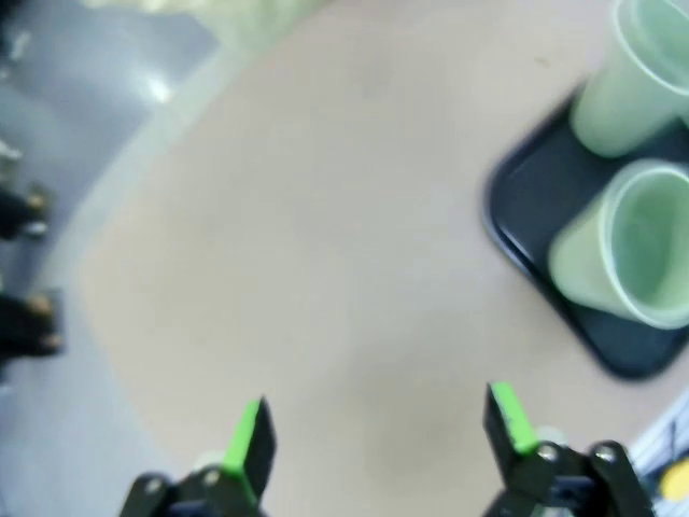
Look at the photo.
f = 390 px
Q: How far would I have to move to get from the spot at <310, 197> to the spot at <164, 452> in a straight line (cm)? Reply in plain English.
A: A string stretched from the spot at <310, 197> to the spot at <164, 452> would measure 35.3 centimetres.
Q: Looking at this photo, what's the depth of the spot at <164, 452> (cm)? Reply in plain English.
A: The spot at <164, 452> has a depth from the camera of 41.1 centimetres.
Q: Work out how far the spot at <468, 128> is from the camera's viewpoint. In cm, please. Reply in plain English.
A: The photo places the spot at <468, 128> at a depth of 34.1 centimetres.
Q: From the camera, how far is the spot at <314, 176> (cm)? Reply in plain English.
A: The camera sees the spot at <314, 176> at a depth of 37.5 centimetres.
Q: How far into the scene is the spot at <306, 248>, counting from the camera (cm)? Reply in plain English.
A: The range from the camera to the spot at <306, 248> is 37.5 centimetres.
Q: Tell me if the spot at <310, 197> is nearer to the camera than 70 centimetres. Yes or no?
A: yes
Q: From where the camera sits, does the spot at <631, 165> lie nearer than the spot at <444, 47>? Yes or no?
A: yes
